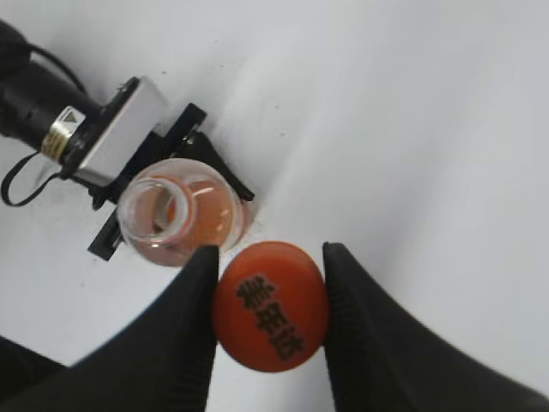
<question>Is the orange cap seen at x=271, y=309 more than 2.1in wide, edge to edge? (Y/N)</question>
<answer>N</answer>
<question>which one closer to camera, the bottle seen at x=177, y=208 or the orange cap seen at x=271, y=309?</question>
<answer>The orange cap is in front.</answer>
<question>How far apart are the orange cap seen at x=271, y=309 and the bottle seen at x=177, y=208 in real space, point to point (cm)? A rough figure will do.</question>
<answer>approx 9cm</answer>
